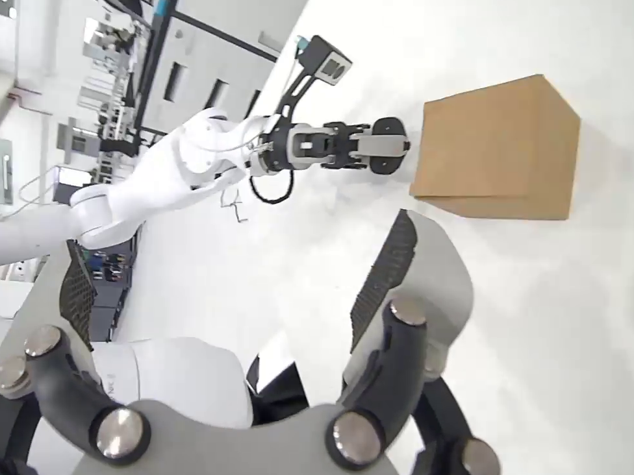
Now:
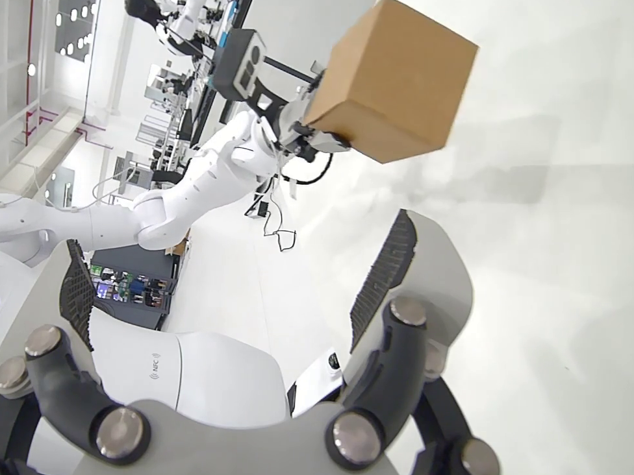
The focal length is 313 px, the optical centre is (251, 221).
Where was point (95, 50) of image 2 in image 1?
[22, 2]
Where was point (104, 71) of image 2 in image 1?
[35, 26]
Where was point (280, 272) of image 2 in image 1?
[241, 243]
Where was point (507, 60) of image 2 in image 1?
[460, 63]
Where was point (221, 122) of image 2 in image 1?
[167, 100]
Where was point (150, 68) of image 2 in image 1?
[86, 22]
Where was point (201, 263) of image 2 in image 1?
[161, 235]
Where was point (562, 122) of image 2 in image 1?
hidden
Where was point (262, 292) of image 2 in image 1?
[224, 263]
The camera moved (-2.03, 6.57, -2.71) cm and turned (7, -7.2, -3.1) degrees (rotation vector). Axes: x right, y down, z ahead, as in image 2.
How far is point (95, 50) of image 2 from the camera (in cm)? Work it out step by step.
In image 1: (22, 2)
Lens distortion: too large to triangulate
Depth by eye: about 576.2 cm
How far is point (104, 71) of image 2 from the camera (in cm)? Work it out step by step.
In image 1: (35, 26)
Lens distortion: too large to triangulate
Depth by eye: about 596.3 cm
